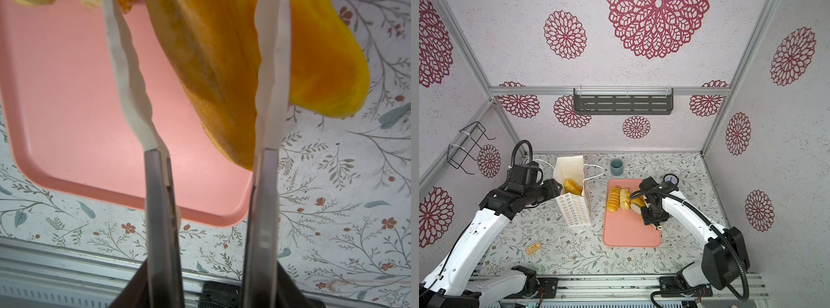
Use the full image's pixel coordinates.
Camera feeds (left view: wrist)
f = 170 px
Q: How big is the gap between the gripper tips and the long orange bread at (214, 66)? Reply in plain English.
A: 0.097 m.
